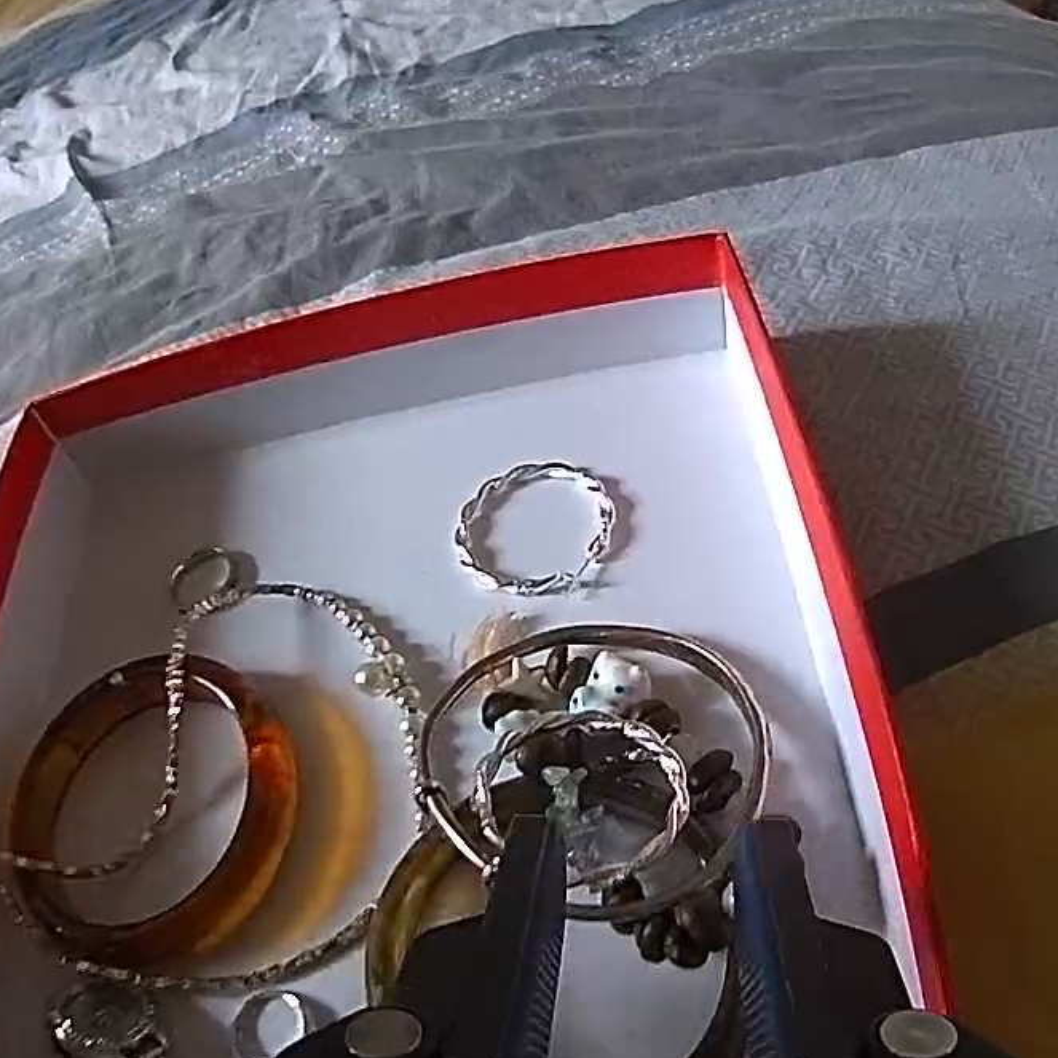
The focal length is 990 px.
Q1. Turn the picture upside down. Is the watch now to the right or left of the jewelry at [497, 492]?
A1. right

Q2. Suppose a robot drags the watch a little to the right. Relative to the image, is that toward the centre or away from the centre?
A2. toward the centre

